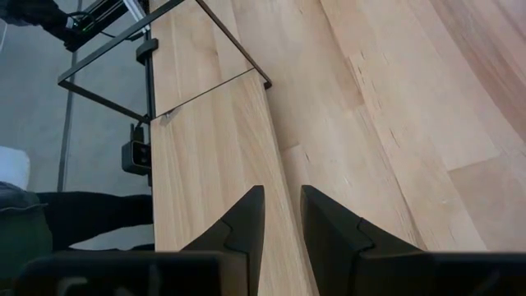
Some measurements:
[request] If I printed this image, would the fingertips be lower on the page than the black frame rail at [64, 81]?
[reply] Yes.
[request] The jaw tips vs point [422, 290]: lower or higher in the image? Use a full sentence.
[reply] The jaw tips are higher in the image.
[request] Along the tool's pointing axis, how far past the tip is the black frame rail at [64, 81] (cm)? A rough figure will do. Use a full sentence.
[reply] Looking down the gripper's axis, the fingertips are behind the black frame rail at [64, 81] by 22 centimetres.
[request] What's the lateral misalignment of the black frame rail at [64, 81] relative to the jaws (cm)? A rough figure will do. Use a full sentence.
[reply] With respect to the gripper tips, the lateral displacement of the black frame rail at [64, 81] is 24 centimetres to the left.
